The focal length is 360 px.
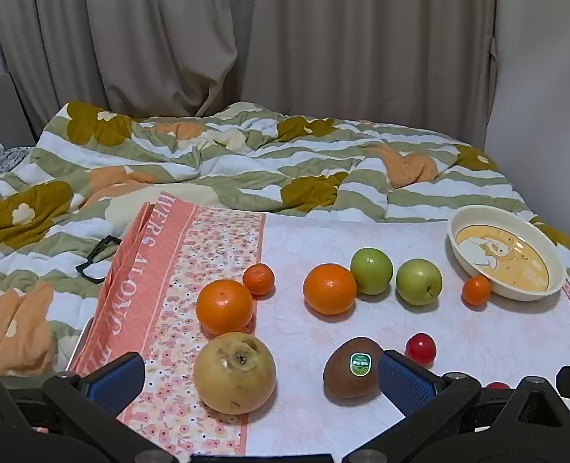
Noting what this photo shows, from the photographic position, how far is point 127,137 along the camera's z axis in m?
1.049

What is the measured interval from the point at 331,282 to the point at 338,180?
2.188ft

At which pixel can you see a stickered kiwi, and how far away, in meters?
(354, 367), 0.292 meters

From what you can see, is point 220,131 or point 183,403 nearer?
point 183,403

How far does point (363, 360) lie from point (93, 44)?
60.75 inches

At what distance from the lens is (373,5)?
1.233 m

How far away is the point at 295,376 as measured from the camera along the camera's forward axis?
1.072ft

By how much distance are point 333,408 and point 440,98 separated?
158.3 cm

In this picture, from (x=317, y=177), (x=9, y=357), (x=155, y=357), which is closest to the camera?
(x=155, y=357)

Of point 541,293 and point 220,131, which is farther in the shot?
point 220,131

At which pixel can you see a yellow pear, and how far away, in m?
[234, 374], 0.267 m

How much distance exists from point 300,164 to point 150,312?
0.778 meters

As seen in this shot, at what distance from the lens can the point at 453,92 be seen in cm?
146.1

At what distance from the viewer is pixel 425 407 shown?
7.8 centimetres

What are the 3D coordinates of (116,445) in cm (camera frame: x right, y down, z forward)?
(-3.4, 4.2, 5.8)

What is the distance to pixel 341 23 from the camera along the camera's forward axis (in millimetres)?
1321

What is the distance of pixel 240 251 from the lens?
0.476 m

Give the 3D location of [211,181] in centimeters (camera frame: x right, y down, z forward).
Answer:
(-20.6, -14.3, 100.5)

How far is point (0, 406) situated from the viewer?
6.2 cm
